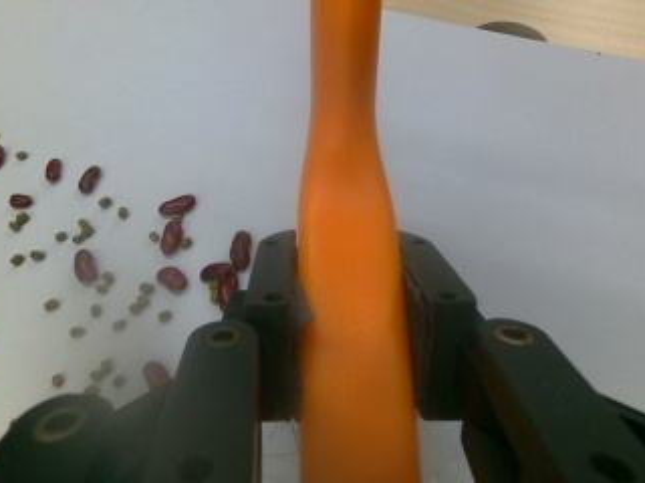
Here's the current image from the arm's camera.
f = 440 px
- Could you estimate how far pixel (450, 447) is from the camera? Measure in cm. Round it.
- It's 15 cm away.
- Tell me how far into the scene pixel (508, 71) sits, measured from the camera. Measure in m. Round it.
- That's 0.24 m.
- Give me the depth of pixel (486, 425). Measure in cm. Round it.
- Pixel (486, 425) sits about 7 cm away.
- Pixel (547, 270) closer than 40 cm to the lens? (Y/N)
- Y
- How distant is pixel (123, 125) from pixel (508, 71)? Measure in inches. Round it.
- Around 8 in.
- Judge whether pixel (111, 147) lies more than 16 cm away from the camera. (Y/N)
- Y
